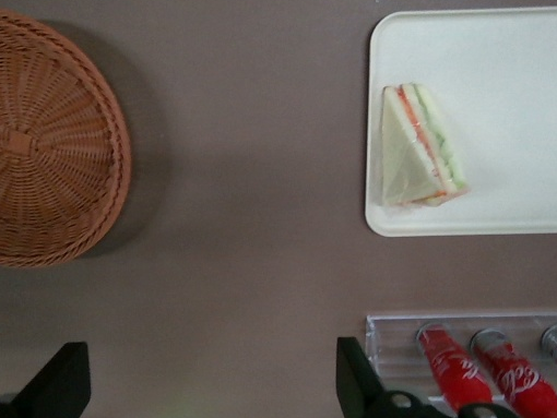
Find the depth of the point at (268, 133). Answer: Looks like 20.5 in.
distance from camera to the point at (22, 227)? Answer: Close to 21.4 in.
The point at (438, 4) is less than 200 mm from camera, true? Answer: nope
